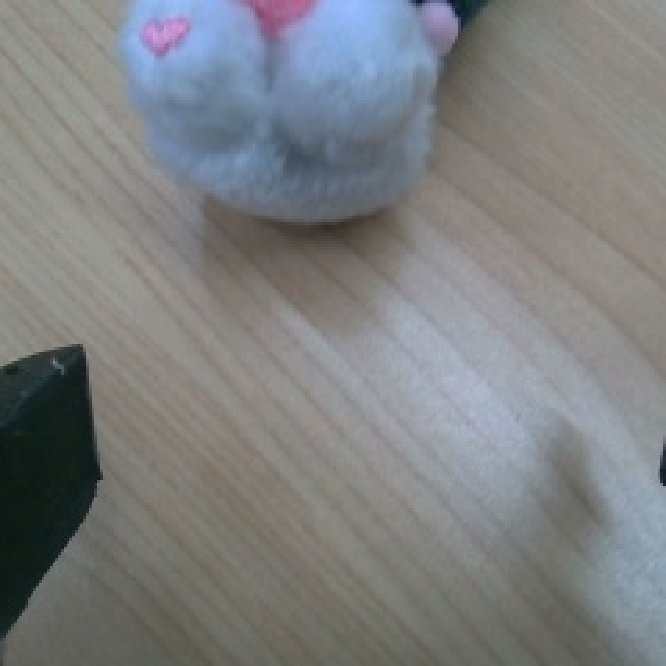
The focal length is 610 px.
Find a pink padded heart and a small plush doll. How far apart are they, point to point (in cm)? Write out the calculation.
Pink padded heart: pixel (162, 34), depth ≈ 9.6 cm
Small plush doll: pixel (281, 87), depth ≈ 10.1 cm
Difference in the image plane ≈ 2.0 cm
Depth difference = 10.1 - 9.6 = 0.5 cm
Total distance = √(difference in the image plane² + depth difference²) = √(2.0² + 0.5²) = 2.1 cm
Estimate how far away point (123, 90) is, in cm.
15.1
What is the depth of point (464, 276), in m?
0.130
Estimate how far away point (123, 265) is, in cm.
13.4
